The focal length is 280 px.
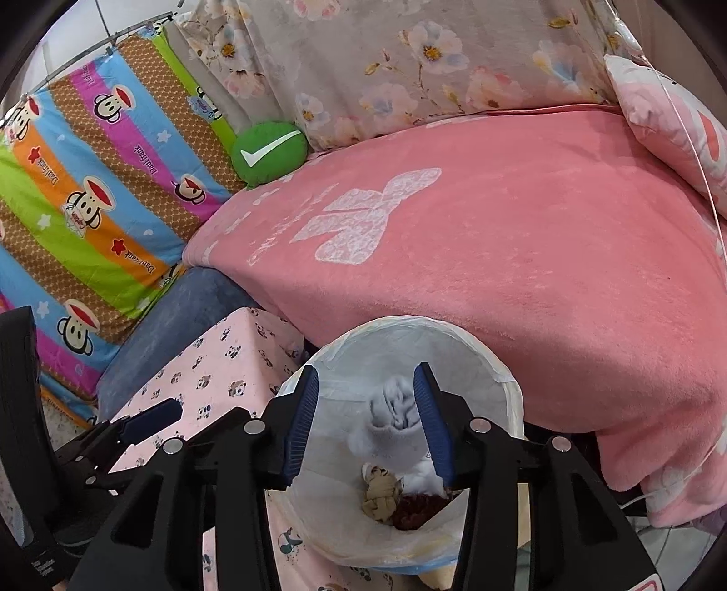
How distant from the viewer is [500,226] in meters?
0.292

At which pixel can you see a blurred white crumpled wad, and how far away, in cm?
[395,409], 38.5 cm

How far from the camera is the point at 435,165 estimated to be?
474mm

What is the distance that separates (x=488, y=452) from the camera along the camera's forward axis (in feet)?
0.217

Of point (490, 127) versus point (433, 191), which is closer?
point (433, 191)

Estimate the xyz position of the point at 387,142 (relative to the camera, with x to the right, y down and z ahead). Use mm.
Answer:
(66, -493, 744)

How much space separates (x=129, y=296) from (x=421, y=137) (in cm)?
114.7

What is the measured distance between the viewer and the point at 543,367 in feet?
0.693

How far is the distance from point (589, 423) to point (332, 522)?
0.292 meters

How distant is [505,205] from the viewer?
1.020 ft

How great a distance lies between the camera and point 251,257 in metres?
0.545

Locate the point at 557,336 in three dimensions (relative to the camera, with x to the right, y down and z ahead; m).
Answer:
(0.156, 0.025, 0.190)

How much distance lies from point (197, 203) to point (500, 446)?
125.7 centimetres

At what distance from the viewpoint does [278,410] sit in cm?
9.0

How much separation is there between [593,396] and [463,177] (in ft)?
1.189

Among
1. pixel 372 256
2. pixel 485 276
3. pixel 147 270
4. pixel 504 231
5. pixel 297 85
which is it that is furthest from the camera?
pixel 147 270

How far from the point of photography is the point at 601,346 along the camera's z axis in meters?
0.164

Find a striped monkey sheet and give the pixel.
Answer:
[91, 191]

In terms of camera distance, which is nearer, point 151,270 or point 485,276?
point 485,276
